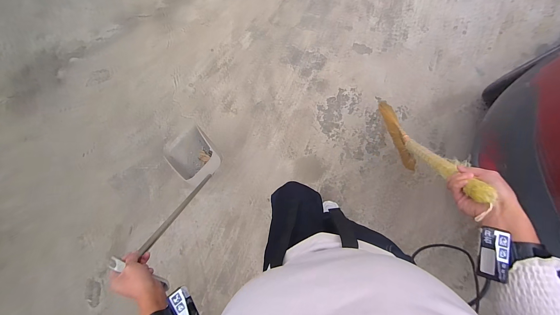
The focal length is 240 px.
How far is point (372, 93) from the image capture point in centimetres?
137.3

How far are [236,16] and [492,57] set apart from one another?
1501 mm

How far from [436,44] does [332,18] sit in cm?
60.9

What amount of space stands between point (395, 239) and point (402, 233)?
5.0 centimetres

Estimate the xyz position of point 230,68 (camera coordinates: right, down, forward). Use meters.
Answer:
(-0.319, -0.581, 1.557)

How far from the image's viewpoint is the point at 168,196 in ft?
5.119

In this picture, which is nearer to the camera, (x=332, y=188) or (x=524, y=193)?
(x=524, y=193)

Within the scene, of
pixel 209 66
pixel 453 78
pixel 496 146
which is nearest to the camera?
pixel 496 146

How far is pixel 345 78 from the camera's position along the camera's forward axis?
1413 mm

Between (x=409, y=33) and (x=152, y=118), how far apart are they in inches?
66.26

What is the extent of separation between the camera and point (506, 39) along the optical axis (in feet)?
4.183

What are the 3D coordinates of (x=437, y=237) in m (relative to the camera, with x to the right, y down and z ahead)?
(0.815, 0.410, 1.233)

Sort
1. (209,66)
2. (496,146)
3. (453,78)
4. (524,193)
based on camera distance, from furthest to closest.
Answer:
(209,66)
(453,78)
(496,146)
(524,193)

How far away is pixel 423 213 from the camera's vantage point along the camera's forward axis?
127.4 centimetres

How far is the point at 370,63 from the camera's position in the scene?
1395 millimetres

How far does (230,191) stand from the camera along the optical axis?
147.7 centimetres

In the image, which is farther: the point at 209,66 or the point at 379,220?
the point at 209,66

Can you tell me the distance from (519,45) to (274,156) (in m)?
1.437

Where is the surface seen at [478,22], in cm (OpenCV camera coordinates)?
(109.0, -73.9, 130.9)

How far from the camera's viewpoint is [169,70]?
1645 millimetres

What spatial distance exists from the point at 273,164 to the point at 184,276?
2.875 feet

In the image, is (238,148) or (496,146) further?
(238,148)

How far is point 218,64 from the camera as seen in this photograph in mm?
1579
